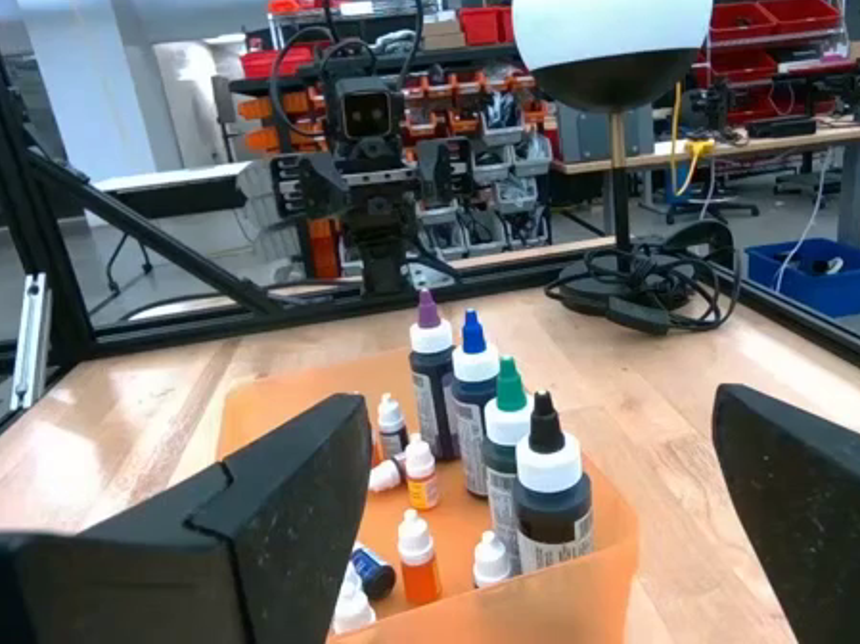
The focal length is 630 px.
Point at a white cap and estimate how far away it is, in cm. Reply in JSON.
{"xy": [416, 549], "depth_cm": 29.5}
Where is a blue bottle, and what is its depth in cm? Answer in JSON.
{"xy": [475, 357], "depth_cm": 35.9}
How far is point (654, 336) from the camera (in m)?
0.599
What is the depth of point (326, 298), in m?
0.748
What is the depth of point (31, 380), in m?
0.607
